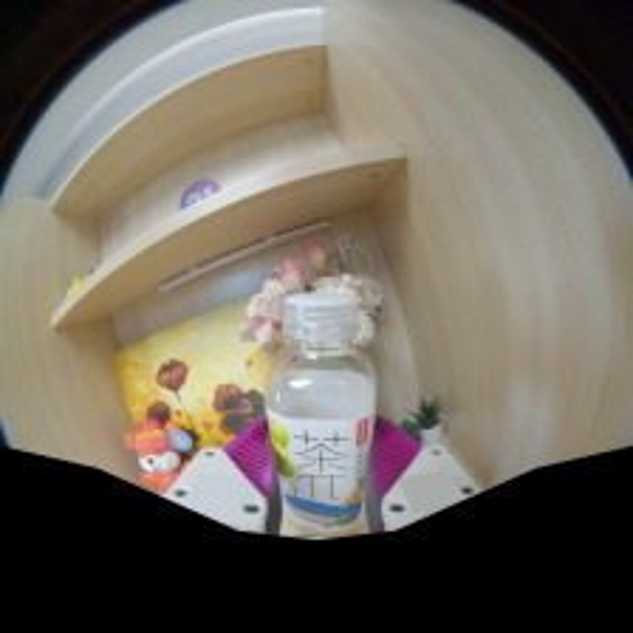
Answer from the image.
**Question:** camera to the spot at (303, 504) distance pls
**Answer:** I'd estimate 10.5 centimetres.

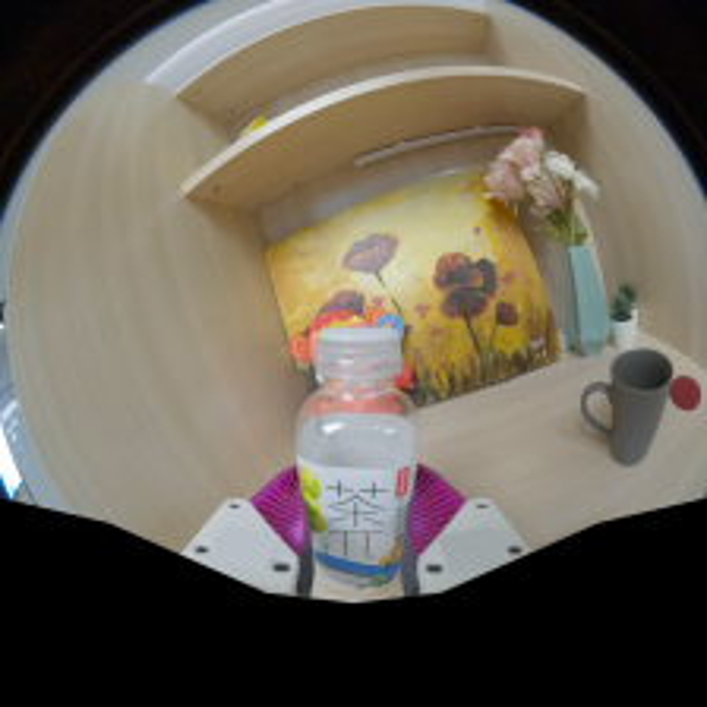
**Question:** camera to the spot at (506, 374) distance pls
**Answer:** I'd estimate 43.8 centimetres.

